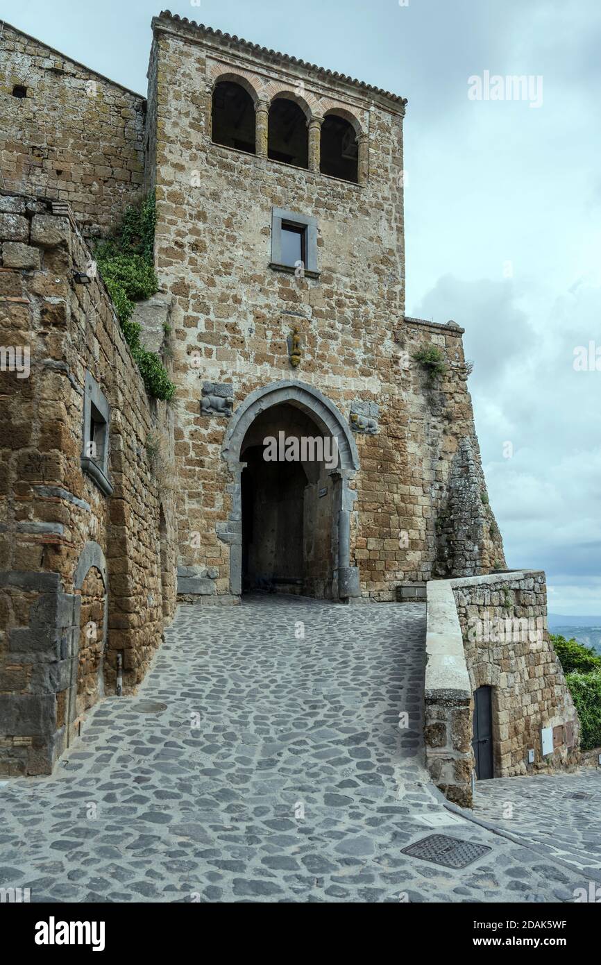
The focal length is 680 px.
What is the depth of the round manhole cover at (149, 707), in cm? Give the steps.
Opposite edges: (131, 706), (166, 709)
True size ≈ 30.8 cm
Size in the image = √((166 - 131)² + (709 - 706)²) = 35 px
Distance from the camera = focal length · true size / size in the image = 680 · 30.8 / 35 = 598.4 cm
